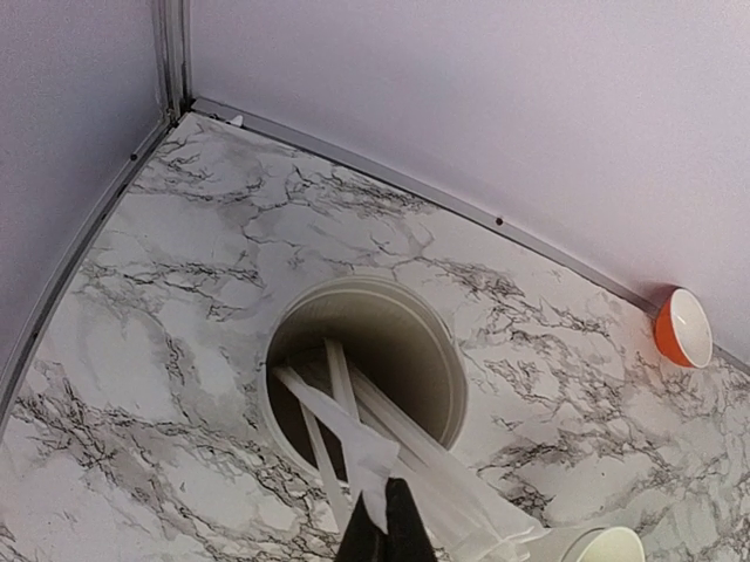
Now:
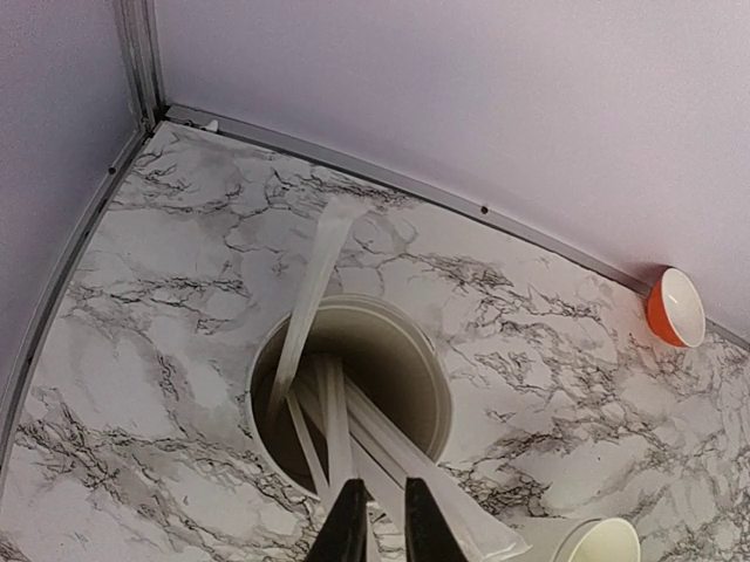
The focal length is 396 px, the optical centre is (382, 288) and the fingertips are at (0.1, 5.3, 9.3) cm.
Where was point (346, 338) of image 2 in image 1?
[362, 334]
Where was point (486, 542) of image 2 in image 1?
[504, 526]
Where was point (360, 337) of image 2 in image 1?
[376, 332]
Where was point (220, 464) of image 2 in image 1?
[221, 452]
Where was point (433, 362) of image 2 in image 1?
[450, 353]
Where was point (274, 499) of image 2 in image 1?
[274, 492]
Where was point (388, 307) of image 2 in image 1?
[410, 293]
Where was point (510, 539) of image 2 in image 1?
[528, 523]
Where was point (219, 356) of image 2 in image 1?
[229, 344]
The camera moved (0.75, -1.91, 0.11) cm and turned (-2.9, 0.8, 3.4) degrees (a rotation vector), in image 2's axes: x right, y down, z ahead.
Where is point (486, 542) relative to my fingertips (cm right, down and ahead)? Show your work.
In image 1: (504, 526)
Lens distortion: too large to triangulate
Estimated depth ≈ 12.1 cm
Right of the camera ≈ 3.8 cm
Down from the camera ≈ 9.3 cm
Offset = (right, down, depth) − fingertips = (3.8, 9.3, 12.1) − (0.1, 5.3, 9.3) = (3.7, 4.0, 2.8) cm
Would the fingertips close on that exact spot? no
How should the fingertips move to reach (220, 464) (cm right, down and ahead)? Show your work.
In image 1: (221, 452)
Lens distortion: too large to triangulate
Estimated depth ≈ 28.2 cm
Right of the camera ≈ -13.1 cm
Down from the camera ≈ 14.3 cm
Offset = (right, down, depth) − fingertips = (-13.1, 14.3, 28.2) − (0.1, 5.3, 9.3) = (-13.2, 9.0, 18.9) cm
Would the fingertips close on that exact spot? no
